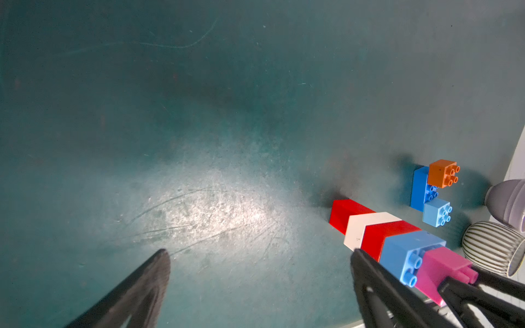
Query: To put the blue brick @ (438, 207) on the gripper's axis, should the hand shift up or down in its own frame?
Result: Down.
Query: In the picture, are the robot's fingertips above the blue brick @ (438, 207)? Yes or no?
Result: No.
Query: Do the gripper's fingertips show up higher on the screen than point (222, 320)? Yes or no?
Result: Yes.
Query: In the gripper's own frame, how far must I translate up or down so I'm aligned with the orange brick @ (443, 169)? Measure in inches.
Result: Down 1.6 inches.
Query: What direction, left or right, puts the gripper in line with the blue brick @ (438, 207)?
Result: Right.
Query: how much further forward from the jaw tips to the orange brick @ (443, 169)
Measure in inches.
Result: Roughly 6.5 inches.
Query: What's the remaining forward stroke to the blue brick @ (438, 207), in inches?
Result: Roughly 6.1 inches.
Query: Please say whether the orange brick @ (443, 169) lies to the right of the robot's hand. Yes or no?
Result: Yes.
